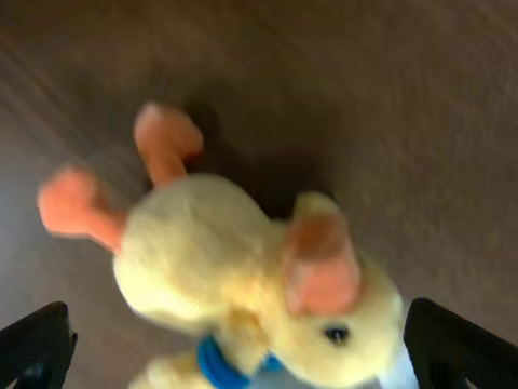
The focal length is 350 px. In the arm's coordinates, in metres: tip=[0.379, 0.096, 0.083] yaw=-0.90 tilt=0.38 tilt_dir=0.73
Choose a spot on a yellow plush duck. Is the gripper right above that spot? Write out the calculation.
Yellow plush duck: at (247, 280)
Going straight down, the gripper lands at: (241, 286)
Error right in the picture: about 0.002 m
Error up in the picture: about 0.002 m
Picture right, in the arm's axes = (cos(yaw), sin(yaw)) = (cos(-0.90), sin(-0.90)) = (0.622, -0.783)
Picture up, in the arm's axes = (-sin(yaw), cos(yaw)) = (0.783, 0.622)
Move = error right * picture right + error up * picture up = 0.002 * (0.622, -0.783) + 0.002 * (0.783, 0.622) = (0.003, 0.000) m
Target = tip + move = (0.379, 0.096) + (0.003, 0.000) = (0.382, 0.096) m
Distance to move = sqrt(0.003^2 + 0.000^2) = 0.003 m
Lined up (within 0.02 m)? 0.003 < 0.02, so yes
